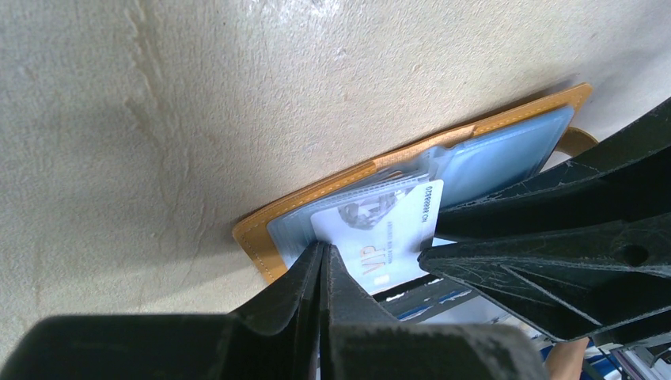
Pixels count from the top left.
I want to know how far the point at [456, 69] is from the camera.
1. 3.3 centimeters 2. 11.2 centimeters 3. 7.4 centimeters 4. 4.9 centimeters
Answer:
2. 11.2 centimeters
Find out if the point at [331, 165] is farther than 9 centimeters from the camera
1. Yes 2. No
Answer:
1. Yes
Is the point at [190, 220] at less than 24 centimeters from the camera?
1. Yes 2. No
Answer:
1. Yes
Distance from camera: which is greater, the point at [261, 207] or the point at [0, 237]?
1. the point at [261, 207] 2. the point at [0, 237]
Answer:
1. the point at [261, 207]
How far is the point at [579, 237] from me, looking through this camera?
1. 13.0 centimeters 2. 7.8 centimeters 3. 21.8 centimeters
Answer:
1. 13.0 centimeters
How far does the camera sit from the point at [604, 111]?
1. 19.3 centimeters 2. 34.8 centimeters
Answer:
1. 19.3 centimeters
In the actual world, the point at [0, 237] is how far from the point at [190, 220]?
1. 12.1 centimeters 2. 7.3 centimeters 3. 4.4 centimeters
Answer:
3. 4.4 centimeters
